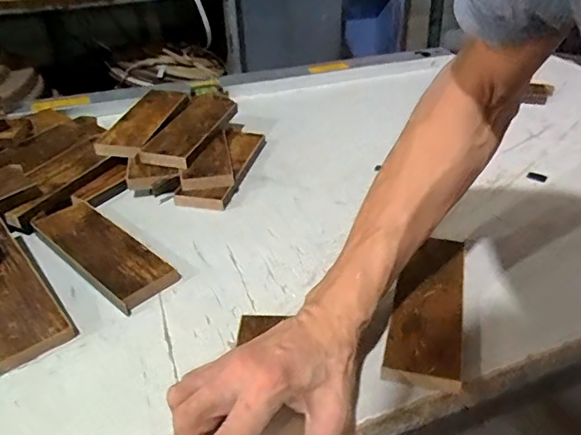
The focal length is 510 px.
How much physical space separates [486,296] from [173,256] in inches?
12.08

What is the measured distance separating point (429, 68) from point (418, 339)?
70.3 cm

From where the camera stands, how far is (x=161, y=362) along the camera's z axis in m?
0.409

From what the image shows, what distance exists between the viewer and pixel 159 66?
2.070 m

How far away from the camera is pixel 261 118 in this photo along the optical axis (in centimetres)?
77.2

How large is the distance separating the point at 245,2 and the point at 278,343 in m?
1.968

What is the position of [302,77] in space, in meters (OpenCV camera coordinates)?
(0.023, -0.247, 0.904)

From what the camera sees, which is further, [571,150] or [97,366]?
[571,150]

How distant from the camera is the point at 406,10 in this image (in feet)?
8.901

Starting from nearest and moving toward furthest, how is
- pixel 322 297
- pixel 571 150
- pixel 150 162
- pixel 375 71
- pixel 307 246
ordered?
pixel 322 297, pixel 307 246, pixel 150 162, pixel 571 150, pixel 375 71

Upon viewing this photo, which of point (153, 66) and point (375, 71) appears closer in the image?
point (375, 71)

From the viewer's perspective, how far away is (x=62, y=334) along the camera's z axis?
424 mm

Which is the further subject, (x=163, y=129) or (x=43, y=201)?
(x=163, y=129)

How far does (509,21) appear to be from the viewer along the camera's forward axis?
1.017 feet

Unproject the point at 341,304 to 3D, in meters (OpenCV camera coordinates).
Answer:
(0.036, 0.061, 0.357)

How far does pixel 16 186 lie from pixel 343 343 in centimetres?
39.8

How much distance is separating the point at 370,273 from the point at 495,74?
0.567 ft

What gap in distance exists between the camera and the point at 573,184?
60.2cm

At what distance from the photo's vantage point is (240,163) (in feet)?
2.099

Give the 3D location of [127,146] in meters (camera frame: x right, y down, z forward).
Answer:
(-0.198, -0.087, 0.634)

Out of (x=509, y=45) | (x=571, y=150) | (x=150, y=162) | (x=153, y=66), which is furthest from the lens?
(x=153, y=66)

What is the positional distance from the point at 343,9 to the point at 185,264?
2.172m

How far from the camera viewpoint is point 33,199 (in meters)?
0.559
